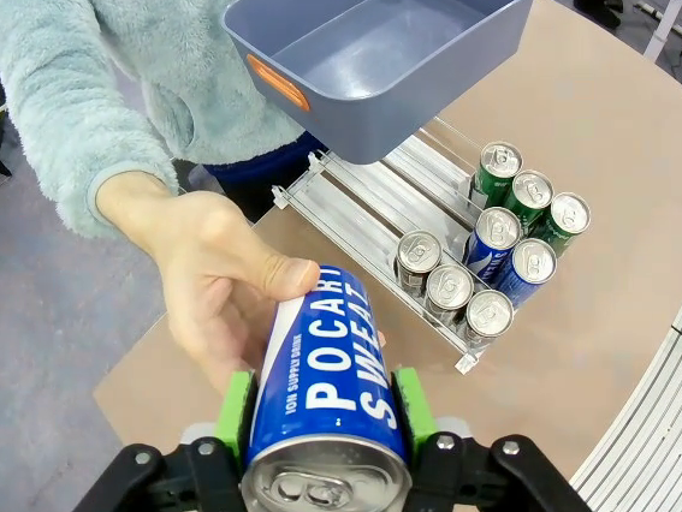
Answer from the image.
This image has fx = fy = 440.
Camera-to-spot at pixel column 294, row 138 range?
67.6 centimetres

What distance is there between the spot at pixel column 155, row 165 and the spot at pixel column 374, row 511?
26.6 centimetres

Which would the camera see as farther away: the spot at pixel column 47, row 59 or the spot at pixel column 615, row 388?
the spot at pixel column 615, row 388

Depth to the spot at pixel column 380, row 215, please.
63.3 centimetres

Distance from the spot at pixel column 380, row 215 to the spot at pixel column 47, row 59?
48.1 centimetres

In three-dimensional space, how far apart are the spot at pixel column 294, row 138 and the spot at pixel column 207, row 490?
63.9 centimetres

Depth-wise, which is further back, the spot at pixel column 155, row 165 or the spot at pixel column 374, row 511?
the spot at pixel column 155, row 165

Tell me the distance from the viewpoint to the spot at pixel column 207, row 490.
8.6 centimetres

